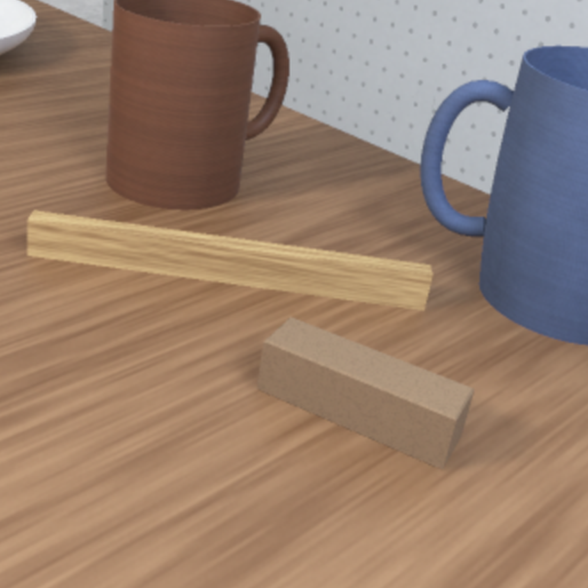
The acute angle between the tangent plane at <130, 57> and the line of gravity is 0 degrees.
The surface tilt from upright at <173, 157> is 0 degrees.
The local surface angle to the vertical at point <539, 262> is 5 degrees.
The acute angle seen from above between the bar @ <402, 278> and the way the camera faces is 87 degrees.
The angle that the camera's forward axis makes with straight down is 60 degrees.
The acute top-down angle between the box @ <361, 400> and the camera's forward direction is 68 degrees.
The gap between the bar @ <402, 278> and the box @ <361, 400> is 6 cm.
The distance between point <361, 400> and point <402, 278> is 10 cm.
